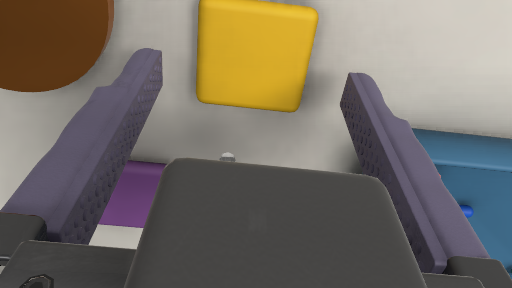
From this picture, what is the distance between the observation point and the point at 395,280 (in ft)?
0.126

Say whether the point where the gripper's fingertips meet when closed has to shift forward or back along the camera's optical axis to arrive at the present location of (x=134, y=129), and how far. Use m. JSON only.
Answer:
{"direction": "back", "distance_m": 0.040}

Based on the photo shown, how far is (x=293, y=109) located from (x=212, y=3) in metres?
0.066

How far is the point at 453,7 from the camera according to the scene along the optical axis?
173 mm

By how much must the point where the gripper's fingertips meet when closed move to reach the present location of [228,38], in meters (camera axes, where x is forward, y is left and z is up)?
(0.006, 0.012, 0.019)

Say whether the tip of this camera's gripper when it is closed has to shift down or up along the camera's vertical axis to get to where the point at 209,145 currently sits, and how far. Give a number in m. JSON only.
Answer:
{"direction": "down", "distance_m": 0.030}

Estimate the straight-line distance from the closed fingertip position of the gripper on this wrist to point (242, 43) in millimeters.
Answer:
20

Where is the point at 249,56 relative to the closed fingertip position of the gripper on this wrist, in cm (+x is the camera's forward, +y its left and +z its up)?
(1.1, 0.2, 1.2)

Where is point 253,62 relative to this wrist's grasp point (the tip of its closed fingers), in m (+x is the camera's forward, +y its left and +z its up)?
(0.013, 0.001, 0.010)

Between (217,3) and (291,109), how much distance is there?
0.210ft

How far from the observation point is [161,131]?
0.215m

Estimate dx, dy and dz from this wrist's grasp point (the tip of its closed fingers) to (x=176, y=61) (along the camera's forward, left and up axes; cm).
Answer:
(2.3, 4.0, 1.3)

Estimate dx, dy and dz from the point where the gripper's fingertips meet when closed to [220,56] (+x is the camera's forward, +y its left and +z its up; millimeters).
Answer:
(11, 16, 12)

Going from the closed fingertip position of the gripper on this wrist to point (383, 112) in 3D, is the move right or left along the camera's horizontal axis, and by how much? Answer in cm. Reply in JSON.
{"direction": "right", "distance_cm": 4.7}

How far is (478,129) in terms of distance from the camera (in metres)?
0.212

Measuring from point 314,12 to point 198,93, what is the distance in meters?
0.069

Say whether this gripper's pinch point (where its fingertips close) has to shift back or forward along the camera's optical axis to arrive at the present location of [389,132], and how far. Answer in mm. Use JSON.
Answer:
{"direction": "back", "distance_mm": 42}

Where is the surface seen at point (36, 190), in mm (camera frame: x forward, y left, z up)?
(85, 50, -11)

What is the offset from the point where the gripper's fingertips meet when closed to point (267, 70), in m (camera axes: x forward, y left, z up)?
(0.015, -0.006, 0.006)

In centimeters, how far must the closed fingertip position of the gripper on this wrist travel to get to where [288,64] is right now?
2.3
